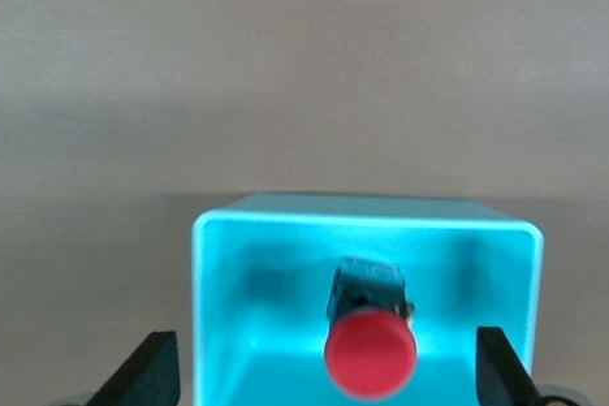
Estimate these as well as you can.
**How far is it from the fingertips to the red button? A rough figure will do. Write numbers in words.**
Five centimetres.

